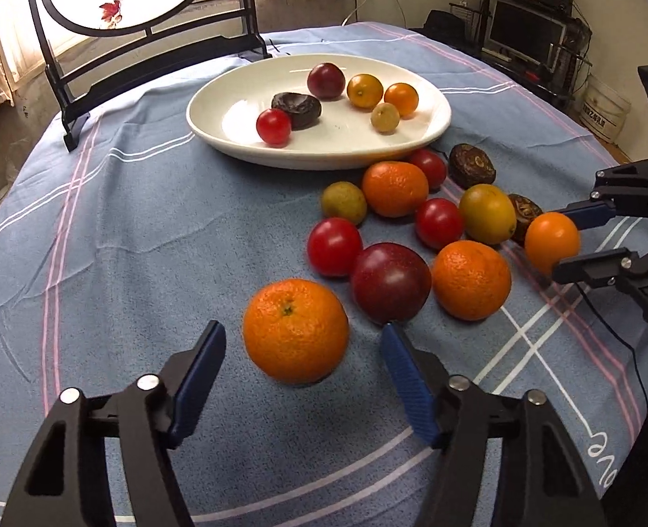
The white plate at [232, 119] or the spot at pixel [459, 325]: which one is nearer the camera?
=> the spot at pixel [459, 325]
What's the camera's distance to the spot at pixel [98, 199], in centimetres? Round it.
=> approx. 18 cm
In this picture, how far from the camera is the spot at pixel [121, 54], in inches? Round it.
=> approx. 11 in
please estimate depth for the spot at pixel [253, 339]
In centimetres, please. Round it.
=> approx. 11 cm
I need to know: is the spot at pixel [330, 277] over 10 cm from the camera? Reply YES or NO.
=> YES
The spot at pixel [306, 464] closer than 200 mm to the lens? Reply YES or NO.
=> YES
